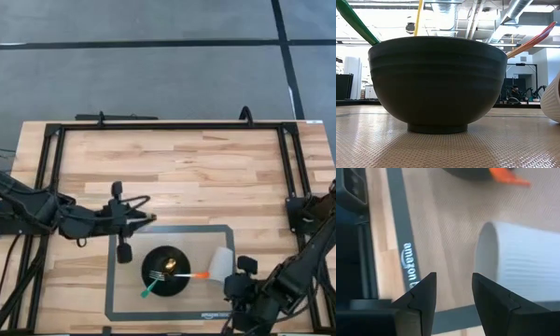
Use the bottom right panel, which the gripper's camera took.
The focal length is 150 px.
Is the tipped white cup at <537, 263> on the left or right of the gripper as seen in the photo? right
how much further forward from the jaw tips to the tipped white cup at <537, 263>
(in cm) 2.2
